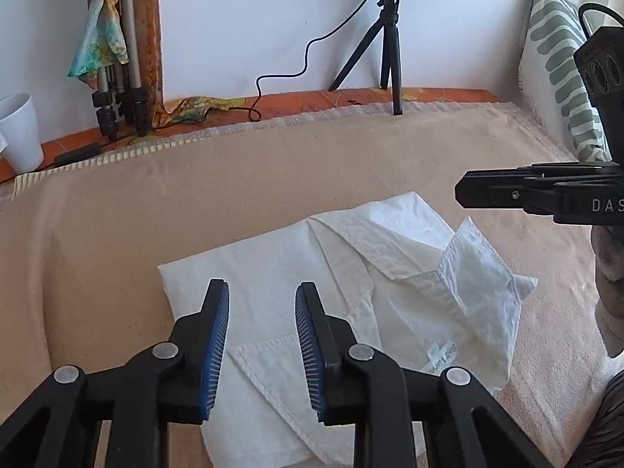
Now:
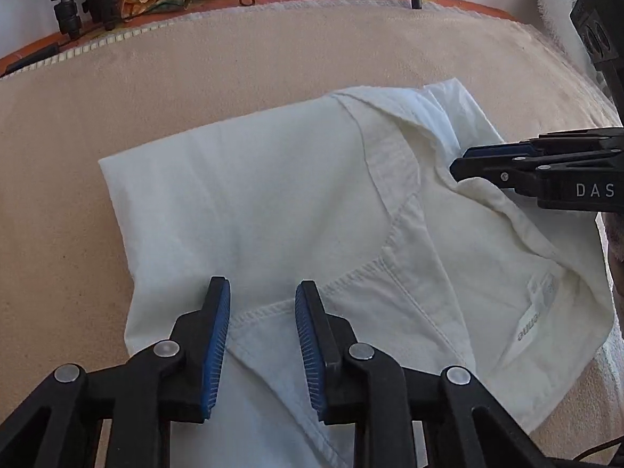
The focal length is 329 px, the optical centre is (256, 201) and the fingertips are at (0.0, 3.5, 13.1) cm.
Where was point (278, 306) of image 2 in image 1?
[277, 341]
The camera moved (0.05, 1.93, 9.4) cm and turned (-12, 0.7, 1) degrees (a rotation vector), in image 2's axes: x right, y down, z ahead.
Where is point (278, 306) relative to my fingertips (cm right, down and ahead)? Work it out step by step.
In image 1: (277, 341)
Lens distortion: too large to triangulate
Depth by eye ≈ 13.3 cm
Right of the camera ≈ 0.9 cm
Down from the camera ≈ 4.4 cm
Offset = (right, down, depth) - fingertips = (0.9, 4.4, 13.3) - (0.0, 3.5, 13.1) = (0.9, 0.9, 0.2) cm
Is that point where the fingertips would close? yes
